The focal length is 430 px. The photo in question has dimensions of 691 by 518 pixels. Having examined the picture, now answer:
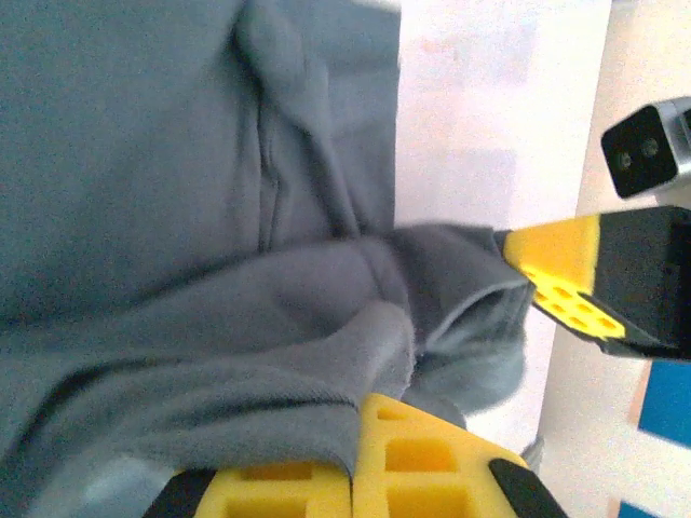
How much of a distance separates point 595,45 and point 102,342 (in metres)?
0.653

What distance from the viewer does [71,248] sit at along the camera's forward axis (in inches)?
5.16

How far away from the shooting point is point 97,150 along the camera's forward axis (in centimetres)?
13.0

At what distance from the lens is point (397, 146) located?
264 millimetres

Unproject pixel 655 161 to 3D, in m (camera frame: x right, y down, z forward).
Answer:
(0.155, -0.049, 0.211)

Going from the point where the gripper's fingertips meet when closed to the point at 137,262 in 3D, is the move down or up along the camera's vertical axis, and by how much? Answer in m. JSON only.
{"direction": "up", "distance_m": 0.033}

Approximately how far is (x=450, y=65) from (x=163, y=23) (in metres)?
0.213

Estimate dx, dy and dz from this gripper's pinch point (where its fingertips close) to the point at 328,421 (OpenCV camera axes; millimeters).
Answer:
(-5, -7, -20)

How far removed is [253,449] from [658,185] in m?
0.237

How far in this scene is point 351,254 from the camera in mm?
192

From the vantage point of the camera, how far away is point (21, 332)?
0.394ft

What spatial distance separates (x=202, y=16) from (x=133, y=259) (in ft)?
0.282

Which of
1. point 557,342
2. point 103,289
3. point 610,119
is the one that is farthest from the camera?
point 557,342

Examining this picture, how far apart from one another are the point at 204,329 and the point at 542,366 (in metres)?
0.614

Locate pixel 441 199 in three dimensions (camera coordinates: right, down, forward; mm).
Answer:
(71, -44, 316)

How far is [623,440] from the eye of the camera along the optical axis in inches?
26.00

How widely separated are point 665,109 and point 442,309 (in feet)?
0.486

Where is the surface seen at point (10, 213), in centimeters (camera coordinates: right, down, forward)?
(-9.5, -1.3, 11.8)

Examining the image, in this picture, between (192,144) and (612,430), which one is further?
(612,430)

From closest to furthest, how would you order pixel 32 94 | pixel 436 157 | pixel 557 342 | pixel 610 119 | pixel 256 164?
1. pixel 32 94
2. pixel 256 164
3. pixel 436 157
4. pixel 610 119
5. pixel 557 342

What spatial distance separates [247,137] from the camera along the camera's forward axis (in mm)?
170

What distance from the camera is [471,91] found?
0.320 metres

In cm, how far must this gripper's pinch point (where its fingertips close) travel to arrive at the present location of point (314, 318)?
7.6

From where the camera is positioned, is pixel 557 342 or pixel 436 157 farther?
pixel 557 342

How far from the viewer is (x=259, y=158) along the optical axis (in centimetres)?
17.4

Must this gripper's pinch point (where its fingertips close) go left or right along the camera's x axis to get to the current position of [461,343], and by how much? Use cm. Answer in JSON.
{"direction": "right", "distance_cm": 4.8}
